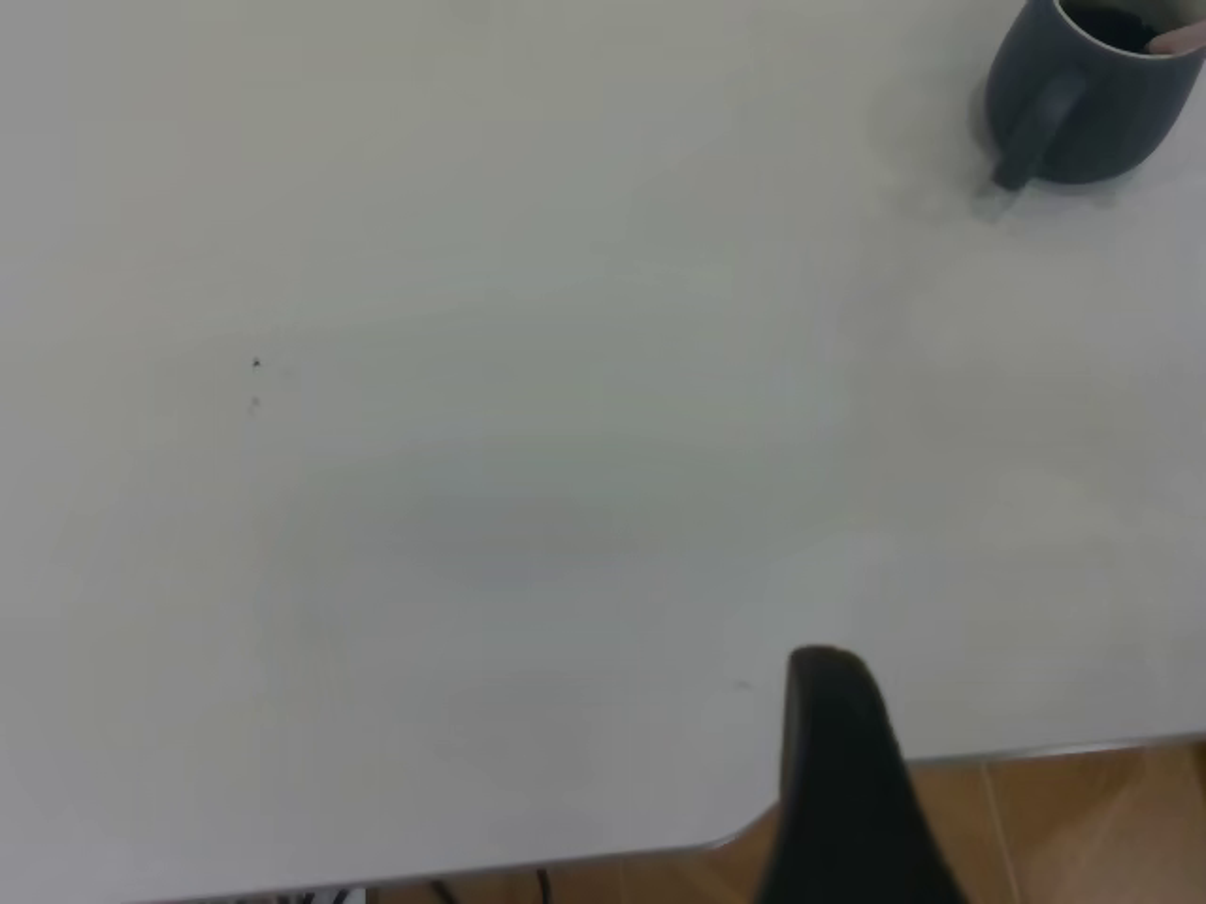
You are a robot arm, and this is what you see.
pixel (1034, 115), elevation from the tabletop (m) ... 0.05
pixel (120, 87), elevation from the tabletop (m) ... 0.00
